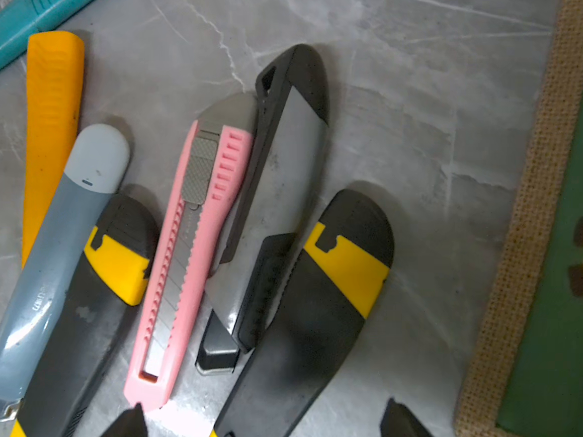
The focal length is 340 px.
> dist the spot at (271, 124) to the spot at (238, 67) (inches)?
2.1 inches
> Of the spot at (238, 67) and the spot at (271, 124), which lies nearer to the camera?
the spot at (271, 124)
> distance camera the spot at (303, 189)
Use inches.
6.3 inches
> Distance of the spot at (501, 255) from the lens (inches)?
6.5 inches
